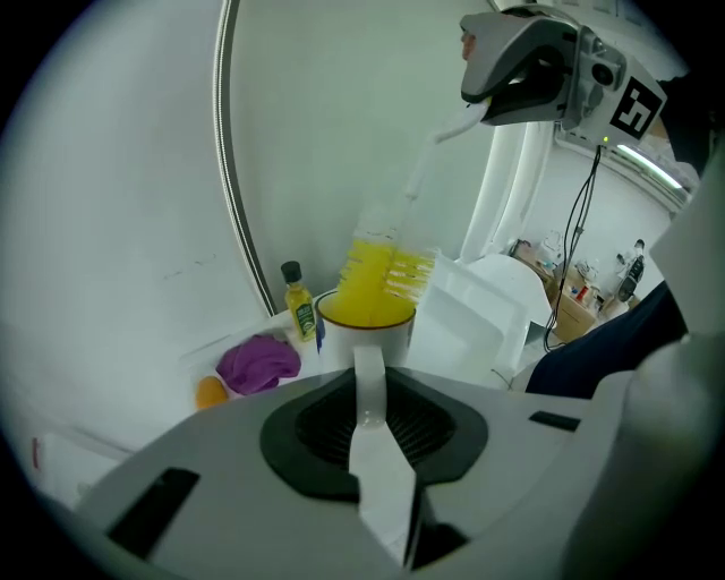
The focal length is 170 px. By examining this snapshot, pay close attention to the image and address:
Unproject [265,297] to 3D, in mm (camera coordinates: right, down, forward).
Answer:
(-339, 37, 537)

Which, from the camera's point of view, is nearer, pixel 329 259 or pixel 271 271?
pixel 271 271

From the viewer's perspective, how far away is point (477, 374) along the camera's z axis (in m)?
0.412

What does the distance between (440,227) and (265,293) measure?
3.395 ft

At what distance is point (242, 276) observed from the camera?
310mm

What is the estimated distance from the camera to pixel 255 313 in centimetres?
36.8

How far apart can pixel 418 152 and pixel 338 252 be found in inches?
21.04

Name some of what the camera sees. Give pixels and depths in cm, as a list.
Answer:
- purple cloth (258, 364): 32.4 cm
- black cap (291, 272): 28.1 cm

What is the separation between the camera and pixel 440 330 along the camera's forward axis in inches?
24.15

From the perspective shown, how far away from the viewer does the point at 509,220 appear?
1873 mm

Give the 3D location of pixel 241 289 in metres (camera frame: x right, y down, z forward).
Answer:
(-0.262, 0.006, 0.320)

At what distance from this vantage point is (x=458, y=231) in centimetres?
125.7

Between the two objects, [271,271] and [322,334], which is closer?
[322,334]

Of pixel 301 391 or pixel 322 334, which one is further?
pixel 322 334

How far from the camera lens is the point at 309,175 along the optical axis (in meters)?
0.416

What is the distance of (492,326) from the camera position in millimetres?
496

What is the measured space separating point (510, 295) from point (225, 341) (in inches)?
38.56

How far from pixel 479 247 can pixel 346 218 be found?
139.4 centimetres
